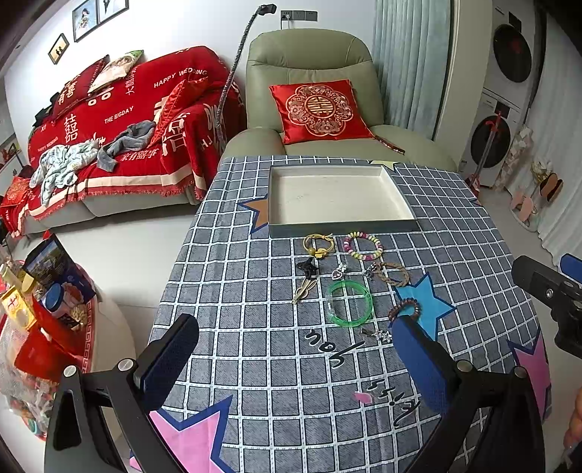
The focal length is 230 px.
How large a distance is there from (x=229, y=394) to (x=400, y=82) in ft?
5.01

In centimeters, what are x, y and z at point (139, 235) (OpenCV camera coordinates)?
(-92.9, -1.6, 119.6)

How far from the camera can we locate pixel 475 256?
1.258 ft

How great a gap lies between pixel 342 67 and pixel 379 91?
0.26 meters

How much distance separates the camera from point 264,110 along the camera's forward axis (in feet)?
3.56

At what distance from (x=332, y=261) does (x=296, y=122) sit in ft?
2.57

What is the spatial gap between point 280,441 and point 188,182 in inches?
41.59

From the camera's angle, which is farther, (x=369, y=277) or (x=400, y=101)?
(x=400, y=101)

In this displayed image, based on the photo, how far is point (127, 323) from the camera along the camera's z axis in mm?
832

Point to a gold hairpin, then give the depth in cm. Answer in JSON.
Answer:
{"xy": [303, 290], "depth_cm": 34.7}

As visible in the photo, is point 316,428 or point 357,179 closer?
point 316,428

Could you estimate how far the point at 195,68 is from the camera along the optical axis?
3.707 ft

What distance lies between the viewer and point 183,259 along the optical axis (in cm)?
39.8

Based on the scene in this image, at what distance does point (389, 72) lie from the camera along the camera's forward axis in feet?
3.56

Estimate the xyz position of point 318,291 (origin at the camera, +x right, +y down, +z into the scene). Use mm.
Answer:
(43, 85, 348)

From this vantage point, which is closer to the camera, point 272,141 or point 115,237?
point 272,141

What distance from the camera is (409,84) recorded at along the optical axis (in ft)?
3.07

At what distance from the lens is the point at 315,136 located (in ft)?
3.08
